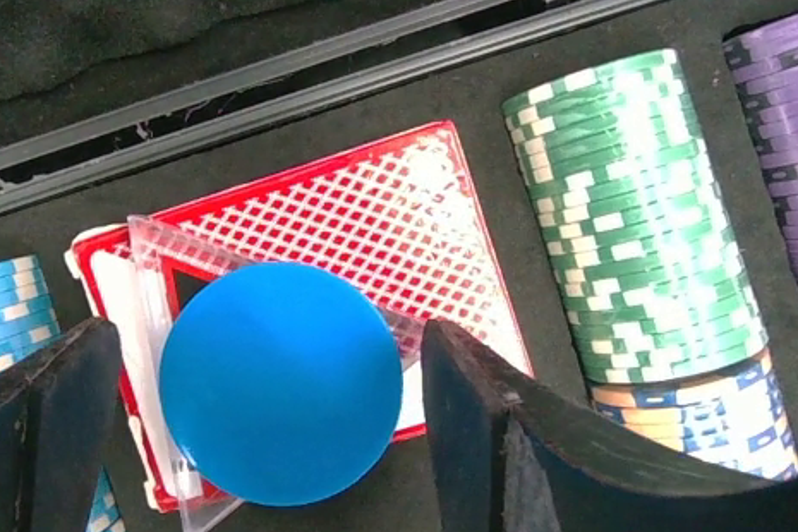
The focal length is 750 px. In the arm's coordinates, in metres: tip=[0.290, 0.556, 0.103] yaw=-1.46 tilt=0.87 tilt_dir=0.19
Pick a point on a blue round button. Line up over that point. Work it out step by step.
Blue round button: pixel (280, 376)
Where the gripper would land: (266, 333)
Error right in the image ≈ 0.003 m
Error up in the image ≈ -0.008 m
Image right, in the arm's axes = (cos(yaw), sin(yaw)) = (cos(-1.46), sin(-1.46)) = (0.111, -0.994)
Image up, in the arm's axes = (-sin(yaw), cos(yaw)) = (0.994, 0.111)
Move = error right · image right + error up · image up = 0.003 · (0.111, -0.994) + (-0.008) · (0.994, 0.111) = (-0.008, -0.004) m
Target = tip + move = (0.290, 0.556) + (-0.008, -0.004) = (0.282, 0.552) m
Distance to move = √((-0.008)² + (-0.004)²) = 0.009 m
Lined up before the move (within 0.02 m)? 0.009 < 0.02, so yes
